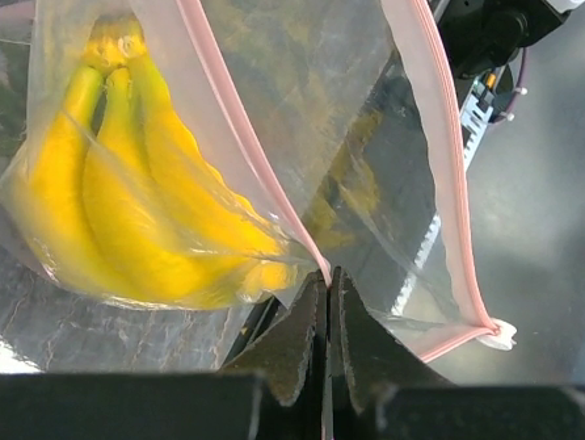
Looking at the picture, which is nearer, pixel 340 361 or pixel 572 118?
pixel 340 361

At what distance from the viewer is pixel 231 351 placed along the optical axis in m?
0.449

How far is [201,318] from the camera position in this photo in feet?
1.434

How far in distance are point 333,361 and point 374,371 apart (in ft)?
0.033

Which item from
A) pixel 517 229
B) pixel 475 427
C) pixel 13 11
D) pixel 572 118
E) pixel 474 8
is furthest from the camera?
pixel 572 118

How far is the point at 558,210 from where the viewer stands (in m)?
0.641

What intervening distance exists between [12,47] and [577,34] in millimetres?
661

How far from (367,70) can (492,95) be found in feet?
0.569

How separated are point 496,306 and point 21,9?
0.545 m

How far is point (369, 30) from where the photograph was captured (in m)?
0.520

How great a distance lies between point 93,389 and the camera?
3.4cm

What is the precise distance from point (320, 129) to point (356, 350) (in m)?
0.440

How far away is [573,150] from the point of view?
0.656m

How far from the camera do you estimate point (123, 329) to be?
0.411 m

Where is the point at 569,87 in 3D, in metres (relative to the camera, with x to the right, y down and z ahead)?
(0.369, -0.176, 0.652)

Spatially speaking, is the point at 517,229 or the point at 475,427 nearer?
the point at 475,427

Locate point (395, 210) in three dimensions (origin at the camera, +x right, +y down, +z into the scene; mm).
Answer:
(109, -10, 535)

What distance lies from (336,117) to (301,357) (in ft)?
1.479

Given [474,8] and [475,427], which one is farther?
[474,8]

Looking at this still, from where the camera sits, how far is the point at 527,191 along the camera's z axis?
2.023 feet

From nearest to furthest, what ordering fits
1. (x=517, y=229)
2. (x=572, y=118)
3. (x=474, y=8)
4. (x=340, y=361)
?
(x=340, y=361) → (x=474, y=8) → (x=517, y=229) → (x=572, y=118)

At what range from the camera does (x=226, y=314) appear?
447mm

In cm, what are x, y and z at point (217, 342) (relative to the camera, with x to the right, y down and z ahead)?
(-6.3, 10.4, 44.3)
